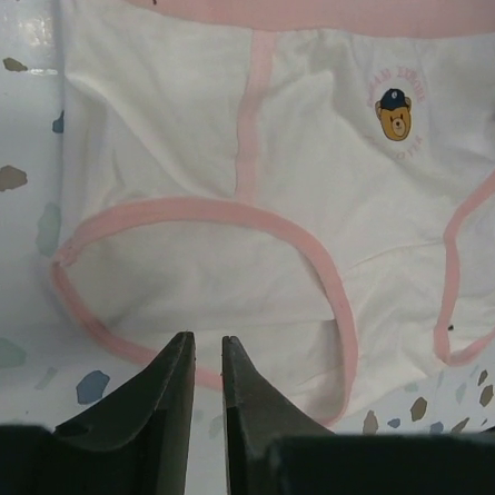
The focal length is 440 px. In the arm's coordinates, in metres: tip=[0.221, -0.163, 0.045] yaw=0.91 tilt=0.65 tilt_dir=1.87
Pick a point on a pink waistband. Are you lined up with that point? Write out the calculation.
Pink waistband: at (421, 19)
Spot straight below the gripper: (176, 304)
Offset right in the image: about 0.111 m
Offset up in the image: about 0.116 m
Image right, in the arm's axes = (cos(yaw), sin(yaw)) = (cos(0.91), sin(0.91)) = (0.614, 0.790)
Image up, in the arm's axes = (-sin(yaw), cos(yaw)) = (-0.790, 0.614)
Move = offset right * image right + offset up * image up = 0.111 * (0.614, 0.790) + 0.116 * (-0.790, 0.614) = (-0.023, 0.159) m
Target = tip + move = (0.221, -0.163) + (-0.023, 0.159) = (0.198, -0.004) m
Distance to move = sqrt((-0.023)^2 + 0.159^2) = 0.161 m
Lined up (within 0.02 m)? 0.161 >= 0.02, so no
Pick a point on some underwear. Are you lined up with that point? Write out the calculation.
Underwear: at (299, 178)
Spot straight below the gripper: (176, 304)
Offset right in the image: about 0.055 m
Offset up in the image: about 0.049 m
Image right, in the arm's axes = (cos(yaw), sin(yaw)) = (cos(0.91), sin(0.91)) = (0.614, 0.790)
Image up, in the arm's axes = (-sin(yaw), cos(yaw)) = (-0.790, 0.614)
Move = offset right * image right + offset up * image up = 0.055 * (0.614, 0.790) + 0.049 * (-0.790, 0.614) = (-0.005, 0.074) m
Target = tip + move = (0.221, -0.163) + (-0.005, 0.074) = (0.216, -0.089) m
Distance to move = sqrt((-0.005)^2 + 0.074^2) = 0.074 m
Lined up (within 0.02 m)? 0.074 >= 0.02, so no
